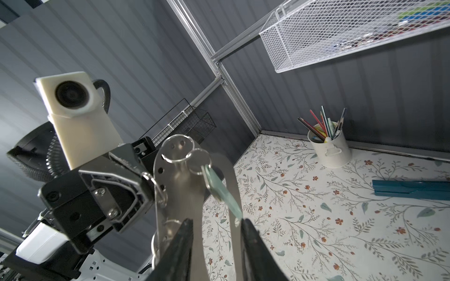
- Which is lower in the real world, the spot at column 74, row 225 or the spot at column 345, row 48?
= spot at column 345, row 48
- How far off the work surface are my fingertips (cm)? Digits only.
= 42.8
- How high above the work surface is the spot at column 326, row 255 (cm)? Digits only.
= 0.0
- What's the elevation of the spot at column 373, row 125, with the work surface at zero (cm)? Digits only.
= 5.6
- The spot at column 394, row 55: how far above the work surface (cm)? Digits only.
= 25.4
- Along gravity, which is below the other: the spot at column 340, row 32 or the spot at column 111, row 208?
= spot at column 340, row 32
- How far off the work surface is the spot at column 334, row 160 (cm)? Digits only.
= 3.5
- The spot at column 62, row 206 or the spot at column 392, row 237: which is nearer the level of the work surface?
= spot at column 392, row 237
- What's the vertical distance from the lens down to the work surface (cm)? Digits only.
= 50.0
